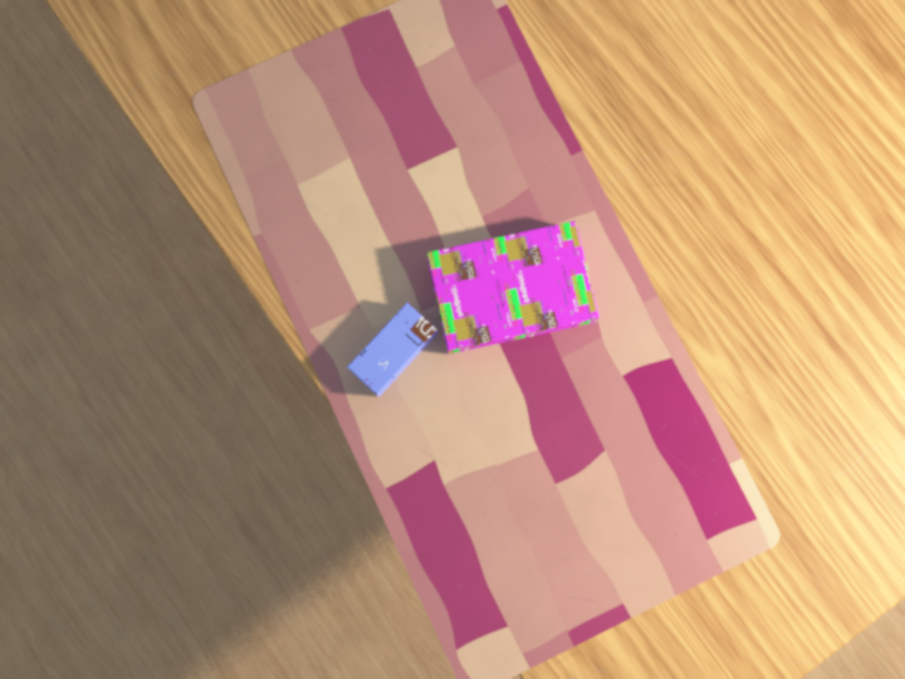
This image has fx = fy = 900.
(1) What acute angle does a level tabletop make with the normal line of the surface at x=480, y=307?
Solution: 90°
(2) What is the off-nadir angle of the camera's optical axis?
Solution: 8°
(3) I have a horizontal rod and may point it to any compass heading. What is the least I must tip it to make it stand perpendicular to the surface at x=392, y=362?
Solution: 89°
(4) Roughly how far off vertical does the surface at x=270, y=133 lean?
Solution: 90°
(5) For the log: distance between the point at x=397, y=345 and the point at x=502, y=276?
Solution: 4 inches
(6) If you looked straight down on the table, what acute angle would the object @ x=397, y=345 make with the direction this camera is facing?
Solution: 42°
